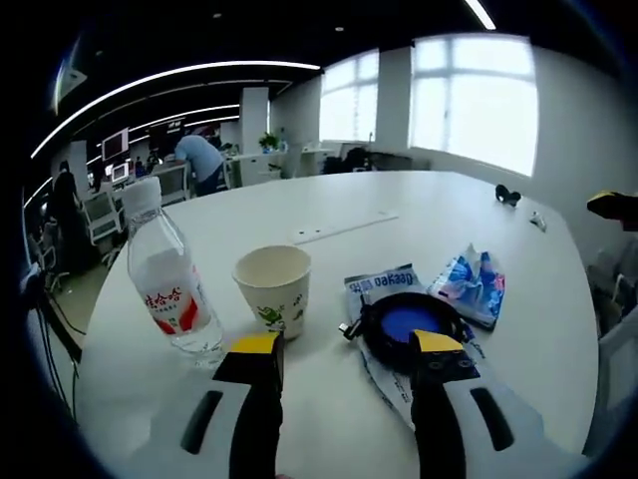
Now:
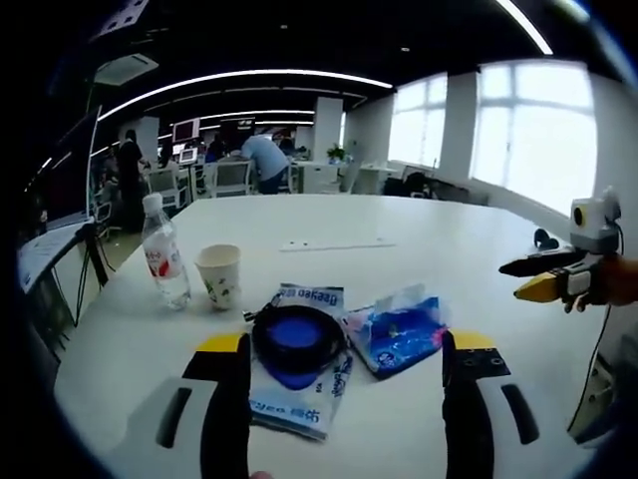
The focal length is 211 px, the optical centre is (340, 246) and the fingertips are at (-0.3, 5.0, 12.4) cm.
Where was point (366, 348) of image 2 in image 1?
[476, 309]
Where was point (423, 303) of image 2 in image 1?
[480, 259]
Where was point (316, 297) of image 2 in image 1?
[394, 281]
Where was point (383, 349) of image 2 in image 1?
[490, 302]
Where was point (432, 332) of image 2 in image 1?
[494, 281]
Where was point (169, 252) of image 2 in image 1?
[194, 284]
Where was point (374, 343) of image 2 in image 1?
[481, 301]
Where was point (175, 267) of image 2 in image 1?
[205, 307]
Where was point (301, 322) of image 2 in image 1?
[406, 312]
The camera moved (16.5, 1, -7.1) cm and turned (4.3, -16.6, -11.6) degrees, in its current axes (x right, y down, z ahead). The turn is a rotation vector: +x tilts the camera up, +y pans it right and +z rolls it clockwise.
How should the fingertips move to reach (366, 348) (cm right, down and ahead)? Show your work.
Match in image 1: (476, 309)
Lens distortion: too large to triangulate
Depth ≈ 21.8 cm
Right of the camera ≈ 2.9 cm
Down from the camera ≈ 11.6 cm
From the fingertips = (right, down, depth) - fingertips = (2.9, 11.6, 21.8) - (-0.3, 5.0, 12.4) = (3.2, 6.6, 9.4) cm
Would closing now pinch that exact spot? no
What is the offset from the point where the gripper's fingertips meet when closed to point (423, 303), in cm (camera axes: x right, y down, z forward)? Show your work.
Match in image 1: (480, 259)
Lens distortion: too large to triangulate
Depth ≈ 27.5 cm
Right of the camera ≈ 11.7 cm
Down from the camera ≈ 8.2 cm
From the fingertips = (right, down, depth) - fingertips = (11.7, 8.2, 27.5) - (-0.3, 5.0, 12.4) = (12.0, 3.2, 15.1) cm
Would closing now pinch that exact spot? no
